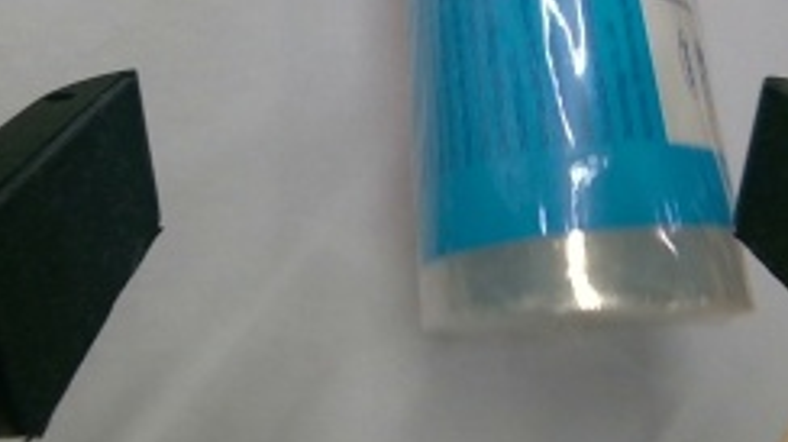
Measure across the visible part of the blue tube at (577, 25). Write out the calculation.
Real span ≈ 5.4 cm
Endpoints: (414, 37), (695, 18)
Span in pixels = √((695 - 414)² + (37 - 18)²) = 282 px
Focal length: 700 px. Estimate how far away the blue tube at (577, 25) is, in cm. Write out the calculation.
Depth = focal length · real span / span in pixels = 700 · 5.4 / 282 = 13.4 cm
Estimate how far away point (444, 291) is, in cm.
12.6
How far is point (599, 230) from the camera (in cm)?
11.1
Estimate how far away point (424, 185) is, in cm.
13.7
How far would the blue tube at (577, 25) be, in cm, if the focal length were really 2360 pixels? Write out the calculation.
Depth = focal length · real span / span in pixels = 2360 · 5.4 / 282 = 45.2 cm
